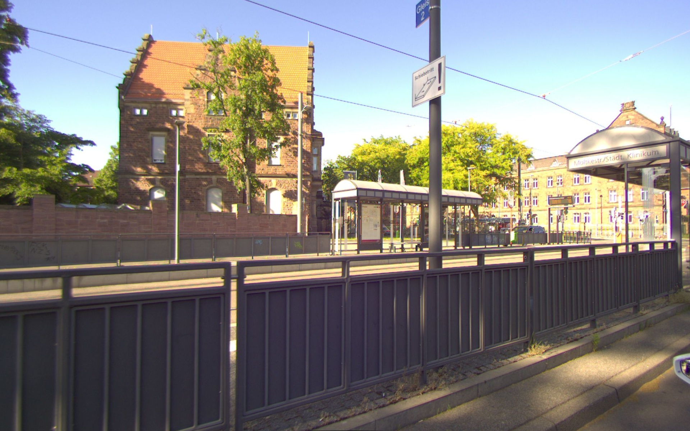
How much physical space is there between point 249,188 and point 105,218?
11897 millimetres

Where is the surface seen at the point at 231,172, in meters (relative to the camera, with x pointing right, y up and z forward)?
(-9.42, 3.53, 28.59)

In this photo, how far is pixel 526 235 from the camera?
2492 cm

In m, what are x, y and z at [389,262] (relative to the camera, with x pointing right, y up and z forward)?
(1.64, -1.67, 13.79)

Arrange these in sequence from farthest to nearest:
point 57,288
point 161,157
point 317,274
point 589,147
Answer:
1. point 161,157
2. point 317,274
3. point 57,288
4. point 589,147

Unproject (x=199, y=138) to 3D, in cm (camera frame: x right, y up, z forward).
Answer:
(-1353, 697, 3240)

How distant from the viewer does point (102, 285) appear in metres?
8.54

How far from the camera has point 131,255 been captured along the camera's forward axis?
443 inches

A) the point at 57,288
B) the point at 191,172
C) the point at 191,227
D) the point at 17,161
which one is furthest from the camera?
the point at 191,172

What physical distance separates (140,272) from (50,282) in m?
1.84

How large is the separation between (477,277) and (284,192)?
25.6 meters

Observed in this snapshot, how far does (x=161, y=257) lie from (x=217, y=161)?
877 inches

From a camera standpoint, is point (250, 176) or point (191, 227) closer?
point (191, 227)

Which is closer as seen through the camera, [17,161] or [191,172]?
[17,161]

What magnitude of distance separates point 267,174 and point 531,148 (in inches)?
1115

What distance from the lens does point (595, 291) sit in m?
4.35

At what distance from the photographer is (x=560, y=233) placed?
27927mm

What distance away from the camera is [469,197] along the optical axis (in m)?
18.4

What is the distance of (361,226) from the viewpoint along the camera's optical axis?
54.2ft

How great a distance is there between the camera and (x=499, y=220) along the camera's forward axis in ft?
206

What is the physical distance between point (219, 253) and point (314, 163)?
25.5m

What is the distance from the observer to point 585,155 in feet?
24.2

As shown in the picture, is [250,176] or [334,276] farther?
[250,176]
